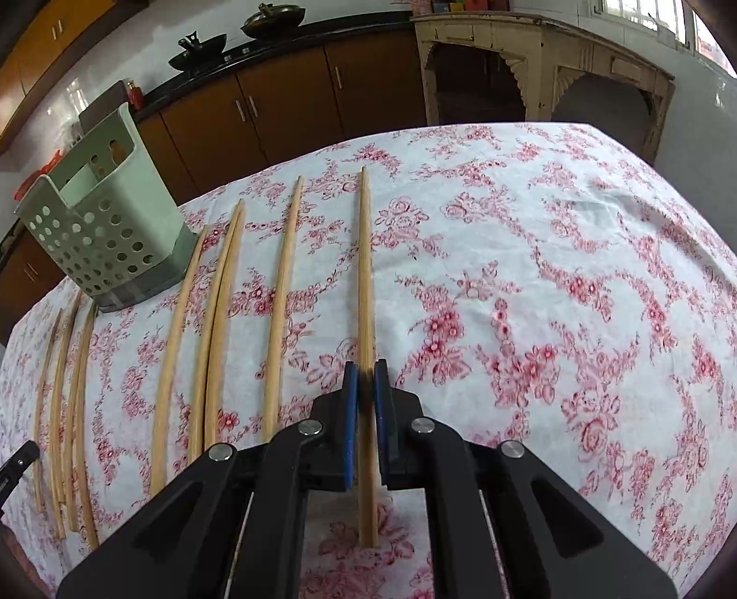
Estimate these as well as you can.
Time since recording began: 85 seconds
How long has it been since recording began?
It has been 85 seconds since recording began.

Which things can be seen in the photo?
Wooden sticks, green holder, patterned cloth, gripper, cabinets, pans

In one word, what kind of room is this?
Kitchen

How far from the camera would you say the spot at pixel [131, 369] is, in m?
0.149 m from the camera.

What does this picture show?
A black gripper is positioned around a thin wooden stick, with more sticks and a green perforated holder nearby in a kitchen.

